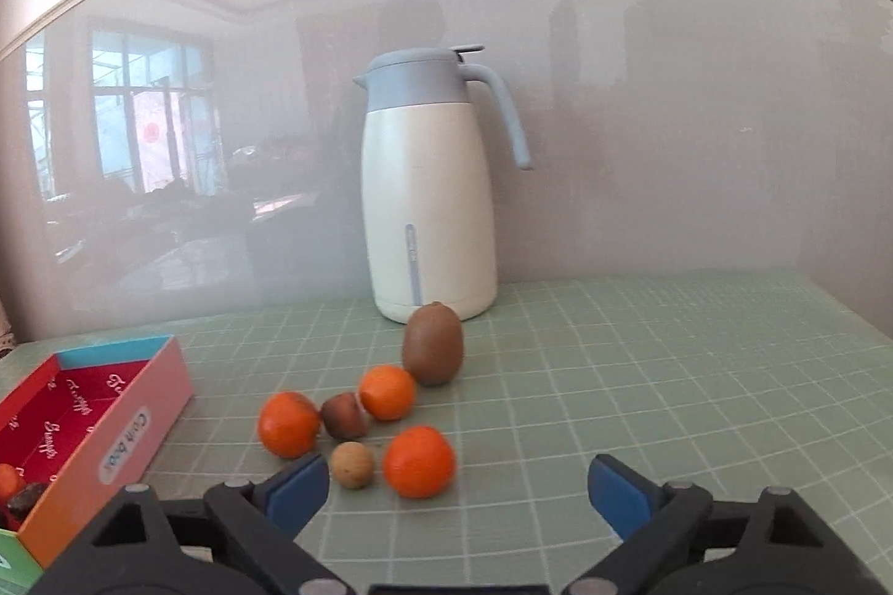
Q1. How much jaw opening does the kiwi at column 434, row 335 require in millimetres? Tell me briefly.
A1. 43 millimetres

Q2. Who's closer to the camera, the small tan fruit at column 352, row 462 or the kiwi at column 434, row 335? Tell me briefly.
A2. The small tan fruit sits closer.

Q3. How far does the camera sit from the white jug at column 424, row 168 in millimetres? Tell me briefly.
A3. Looks like 378 millimetres.

